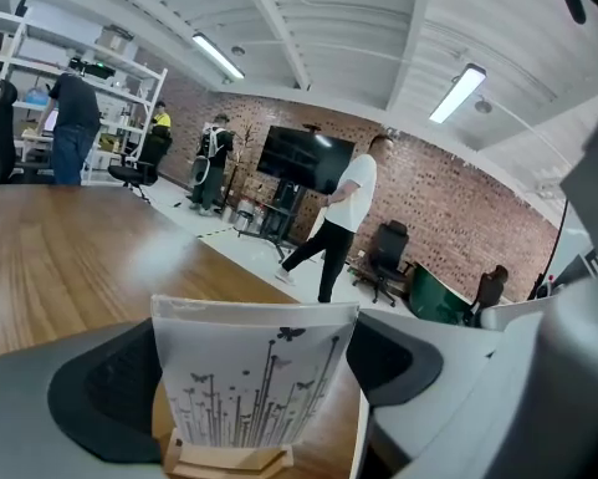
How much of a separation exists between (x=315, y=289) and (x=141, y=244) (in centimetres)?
203.7

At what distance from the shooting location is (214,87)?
10.168 feet

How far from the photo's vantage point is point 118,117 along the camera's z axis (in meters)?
1.404

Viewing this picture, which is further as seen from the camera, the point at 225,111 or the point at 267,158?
the point at 225,111

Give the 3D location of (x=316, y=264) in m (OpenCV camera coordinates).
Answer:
(0.272, 0.385, 2.964)

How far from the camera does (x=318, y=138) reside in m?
2.219

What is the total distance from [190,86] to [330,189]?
4566 millimetres

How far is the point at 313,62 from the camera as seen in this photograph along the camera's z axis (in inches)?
89.55

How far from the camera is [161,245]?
387 mm

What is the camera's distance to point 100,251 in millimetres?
250

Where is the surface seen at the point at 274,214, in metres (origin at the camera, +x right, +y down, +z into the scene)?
(-0.385, -0.391, 2.922)

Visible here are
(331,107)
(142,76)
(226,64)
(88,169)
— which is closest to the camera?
(88,169)

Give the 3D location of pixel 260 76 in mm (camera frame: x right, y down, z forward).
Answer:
(-635, -3342, 2995)

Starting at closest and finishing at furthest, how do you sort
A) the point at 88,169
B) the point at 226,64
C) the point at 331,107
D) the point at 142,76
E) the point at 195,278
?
the point at 195,278, the point at 88,169, the point at 142,76, the point at 226,64, the point at 331,107

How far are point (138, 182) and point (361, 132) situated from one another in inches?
133.60

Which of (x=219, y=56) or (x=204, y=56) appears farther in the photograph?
(x=204, y=56)

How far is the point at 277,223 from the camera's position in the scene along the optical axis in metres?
3.015

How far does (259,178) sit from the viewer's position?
11.005ft

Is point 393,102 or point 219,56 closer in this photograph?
point 219,56

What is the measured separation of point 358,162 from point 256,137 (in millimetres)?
2622

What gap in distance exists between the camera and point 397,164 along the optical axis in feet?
9.418

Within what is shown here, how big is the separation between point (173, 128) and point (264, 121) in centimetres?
253.4

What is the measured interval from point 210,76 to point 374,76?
10.432 ft
